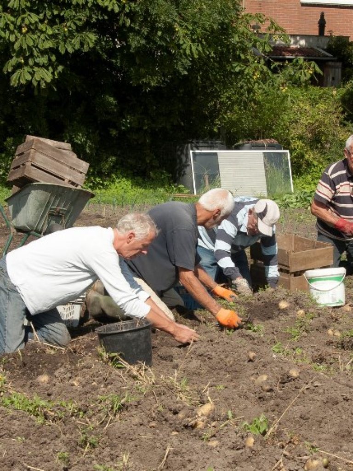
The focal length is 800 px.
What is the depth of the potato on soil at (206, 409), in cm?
486.3
